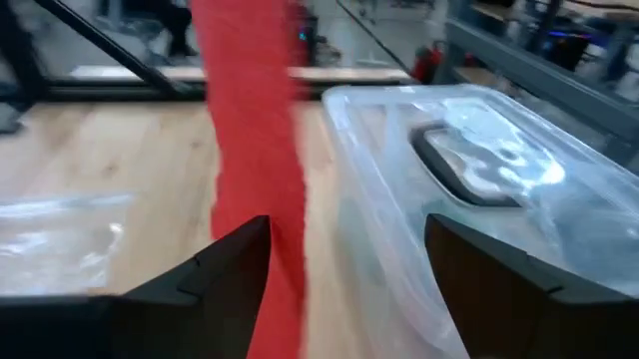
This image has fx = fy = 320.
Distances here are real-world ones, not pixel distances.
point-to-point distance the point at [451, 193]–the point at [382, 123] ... 9.7 centimeters
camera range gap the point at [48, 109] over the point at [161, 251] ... 21.2 centimeters
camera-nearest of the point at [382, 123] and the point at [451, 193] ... The point at [451, 193]
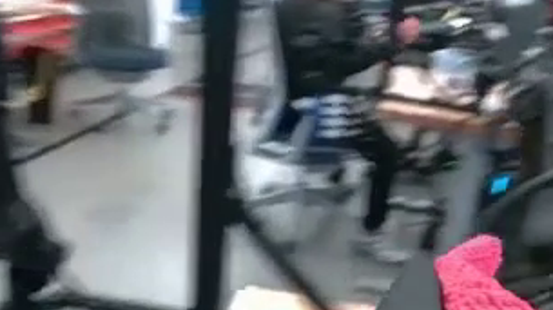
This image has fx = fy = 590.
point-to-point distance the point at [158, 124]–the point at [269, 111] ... 192.5 centimeters
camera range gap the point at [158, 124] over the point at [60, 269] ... 353.7 centimeters
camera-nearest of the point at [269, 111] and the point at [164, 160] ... The point at [269, 111]
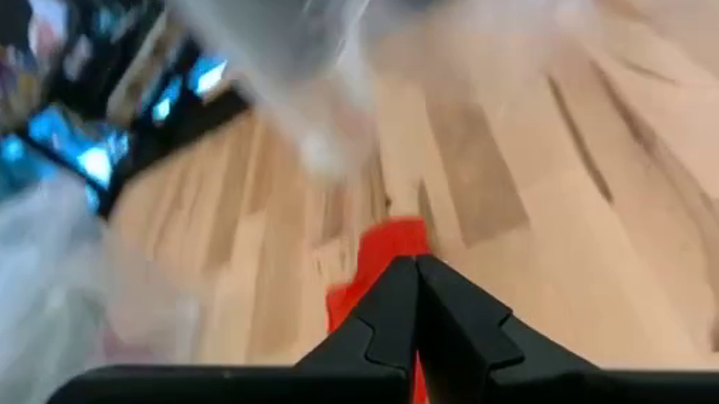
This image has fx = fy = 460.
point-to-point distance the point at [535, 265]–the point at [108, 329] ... 29.9 centimeters
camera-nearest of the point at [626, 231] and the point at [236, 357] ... The point at [626, 231]
